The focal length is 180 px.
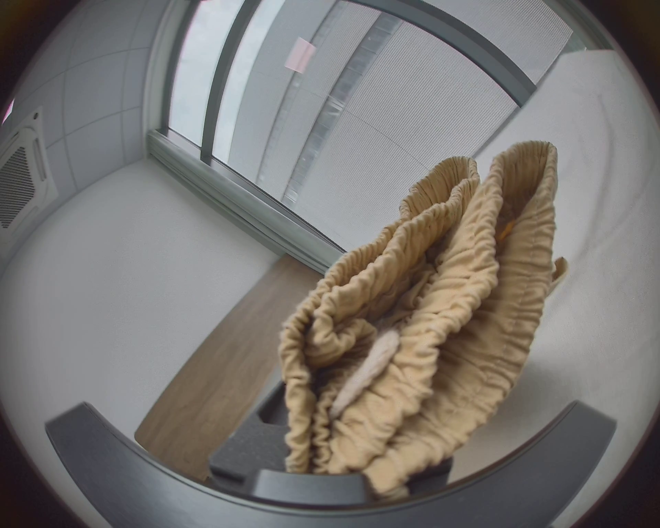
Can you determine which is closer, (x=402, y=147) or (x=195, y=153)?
(x=402, y=147)

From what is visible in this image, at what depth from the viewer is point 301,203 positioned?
3.940ft

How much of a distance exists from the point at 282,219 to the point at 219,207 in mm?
629

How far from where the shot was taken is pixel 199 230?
3.780 ft

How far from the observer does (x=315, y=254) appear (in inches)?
47.32

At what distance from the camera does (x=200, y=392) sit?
620 millimetres

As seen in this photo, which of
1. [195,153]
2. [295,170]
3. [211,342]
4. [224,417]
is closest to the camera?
[224,417]

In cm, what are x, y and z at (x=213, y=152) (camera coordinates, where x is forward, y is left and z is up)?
(122.4, 101.4, 98.1)

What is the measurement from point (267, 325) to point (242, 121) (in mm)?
1376

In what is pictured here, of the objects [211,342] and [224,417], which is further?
[211,342]

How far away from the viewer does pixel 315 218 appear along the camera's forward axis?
1.23 m

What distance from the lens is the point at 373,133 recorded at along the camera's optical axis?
0.76 meters

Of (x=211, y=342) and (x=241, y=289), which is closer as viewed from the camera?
(x=211, y=342)

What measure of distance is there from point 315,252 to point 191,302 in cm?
84.1

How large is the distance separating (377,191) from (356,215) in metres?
0.20

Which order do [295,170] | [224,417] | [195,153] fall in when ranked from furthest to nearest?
[195,153] → [295,170] → [224,417]

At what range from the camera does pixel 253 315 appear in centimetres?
96.7

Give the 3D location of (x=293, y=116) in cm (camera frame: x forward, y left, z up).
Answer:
(84.5, 21.0, 87.0)

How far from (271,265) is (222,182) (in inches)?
28.08

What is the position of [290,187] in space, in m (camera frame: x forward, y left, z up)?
(1.158, 0.269, 0.537)

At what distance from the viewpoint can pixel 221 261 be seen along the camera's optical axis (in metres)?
1.12

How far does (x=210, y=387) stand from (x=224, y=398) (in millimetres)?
83

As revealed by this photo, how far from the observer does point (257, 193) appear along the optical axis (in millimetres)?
1236
